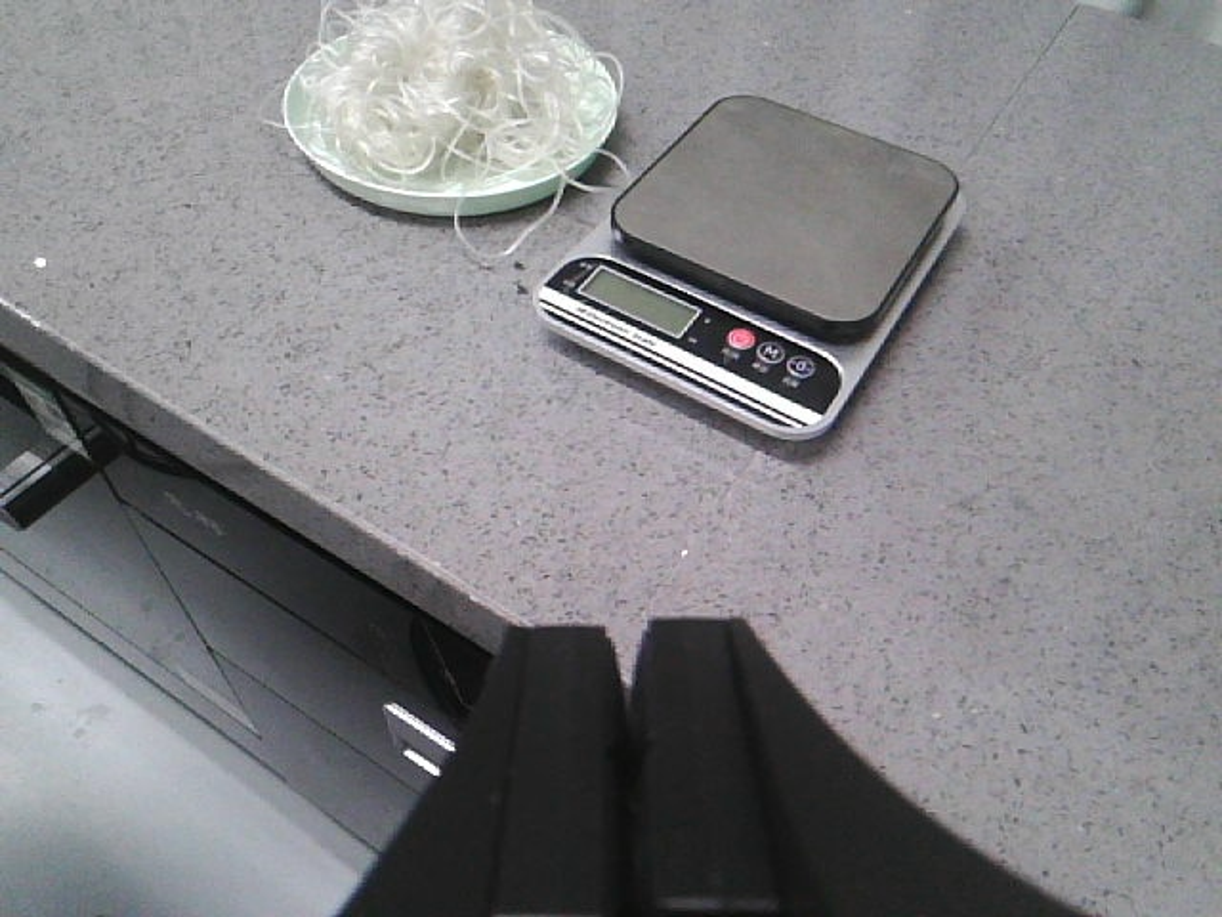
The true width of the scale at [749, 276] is 14.1 cm.
